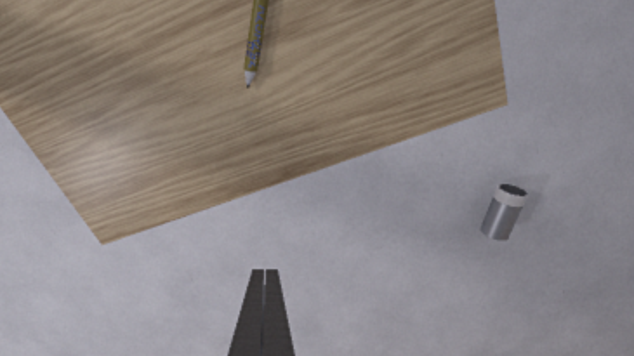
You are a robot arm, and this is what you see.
Along where the gripper points, the separation between its tips and the marker at (257, 23) is 21.2 cm.
Relative to where the gripper currently aims, the point at (386, 292) lies 13.3 cm right and 21.7 cm down.
The point at (72, 273) sits 37.7 cm from the gripper's fingertips.
To point right at the marker at (257, 23), I need to shift 1.0 cm left and 7.0 cm up.
The fingertips would draw level with the battery at (502, 212) after a forward move of 18.8 cm.
The side of the gripper that the battery at (502, 212) is on is the right.
